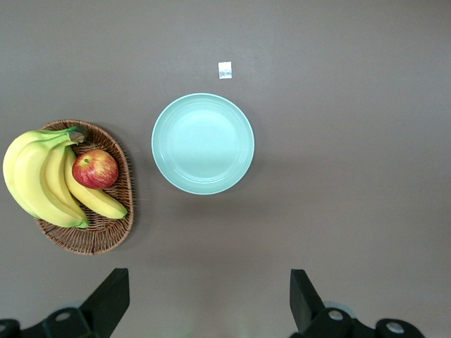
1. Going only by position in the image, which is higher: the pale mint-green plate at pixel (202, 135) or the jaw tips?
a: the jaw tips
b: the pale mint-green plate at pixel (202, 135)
b
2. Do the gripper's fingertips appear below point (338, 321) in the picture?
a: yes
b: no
b
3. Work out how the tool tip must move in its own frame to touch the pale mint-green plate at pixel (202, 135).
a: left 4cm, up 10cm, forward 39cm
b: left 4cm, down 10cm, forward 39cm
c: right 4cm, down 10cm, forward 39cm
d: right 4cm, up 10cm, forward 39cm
a
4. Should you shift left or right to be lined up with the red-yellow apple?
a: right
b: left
b
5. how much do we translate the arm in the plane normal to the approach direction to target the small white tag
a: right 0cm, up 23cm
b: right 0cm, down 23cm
a
